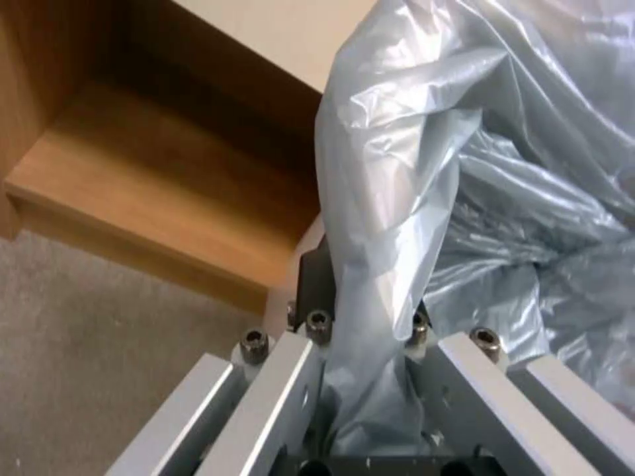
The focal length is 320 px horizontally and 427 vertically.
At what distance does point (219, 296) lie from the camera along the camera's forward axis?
0.45 metres

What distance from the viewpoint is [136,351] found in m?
0.37

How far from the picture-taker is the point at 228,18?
10.37 inches

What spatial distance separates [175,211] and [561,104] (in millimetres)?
400

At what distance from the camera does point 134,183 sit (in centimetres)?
40.3

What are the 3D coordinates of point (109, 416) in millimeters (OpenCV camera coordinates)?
(-215, 138, 329)

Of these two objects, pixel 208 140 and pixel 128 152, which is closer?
pixel 128 152

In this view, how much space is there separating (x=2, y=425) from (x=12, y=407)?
12 millimetres

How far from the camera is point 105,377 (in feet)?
1.13

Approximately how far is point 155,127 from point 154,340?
230mm

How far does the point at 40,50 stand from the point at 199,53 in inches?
10.07

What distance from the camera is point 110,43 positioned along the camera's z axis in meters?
0.48

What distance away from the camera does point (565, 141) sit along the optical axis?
0.447 ft

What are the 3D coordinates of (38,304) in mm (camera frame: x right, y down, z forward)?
(-303, 54, 345)

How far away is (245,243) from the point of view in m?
0.44

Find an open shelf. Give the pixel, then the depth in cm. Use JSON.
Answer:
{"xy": [152, 179], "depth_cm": 41.8}

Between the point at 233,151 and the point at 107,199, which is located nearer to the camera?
the point at 107,199

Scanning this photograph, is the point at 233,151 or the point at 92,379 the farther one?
the point at 233,151
